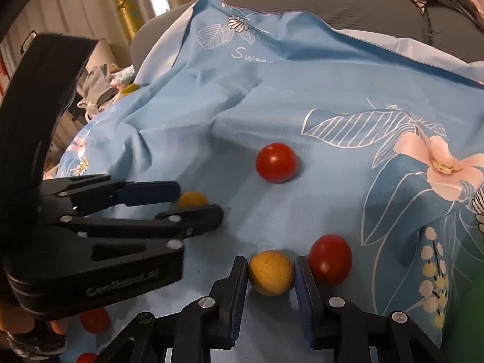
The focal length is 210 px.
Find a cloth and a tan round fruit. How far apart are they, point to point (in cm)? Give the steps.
Cloth: pixel (412, 173), depth ≈ 11.3 cm
Tan round fruit: pixel (271, 269), depth ≈ 10.8 cm
Offset in the image plane ≈ 10.6 cm
Depth offset = 11.3 - 10.8 = 0.5 cm
Total distance = √(offset in the image plane² + depth offset²) = √(10.6² + 0.5²) = 10.6 cm
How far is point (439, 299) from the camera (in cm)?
7.0
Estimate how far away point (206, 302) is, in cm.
7.8
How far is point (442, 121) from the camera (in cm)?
17.1
